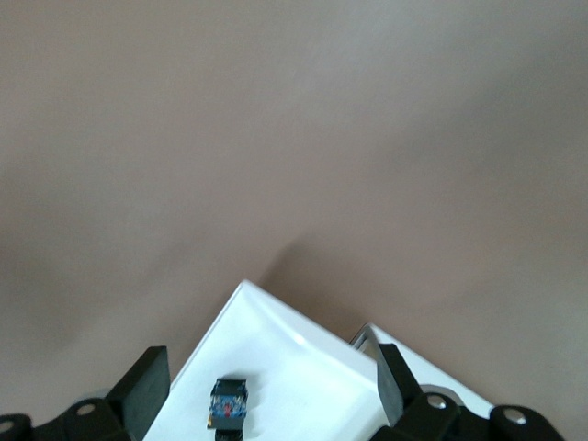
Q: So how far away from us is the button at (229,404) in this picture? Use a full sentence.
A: The z-distance from the camera to the button at (229,404) is 36 cm.
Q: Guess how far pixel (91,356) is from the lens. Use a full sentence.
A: From the viewpoint of this photo, pixel (91,356) is 46 cm away.
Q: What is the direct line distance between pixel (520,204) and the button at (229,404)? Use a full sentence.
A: The 3D distance between pixel (520,204) and the button at (229,404) comes to 41 cm.
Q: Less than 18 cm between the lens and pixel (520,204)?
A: No
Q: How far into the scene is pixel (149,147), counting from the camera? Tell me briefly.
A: Looking through the camera, pixel (149,147) is about 41 cm away.
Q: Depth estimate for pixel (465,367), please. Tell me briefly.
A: The image puts pixel (465,367) at a depth of 48 cm.
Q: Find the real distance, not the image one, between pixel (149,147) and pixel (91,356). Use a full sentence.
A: The segment joining pixel (149,147) and pixel (91,356) has a length of 28 cm.
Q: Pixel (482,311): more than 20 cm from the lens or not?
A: Yes
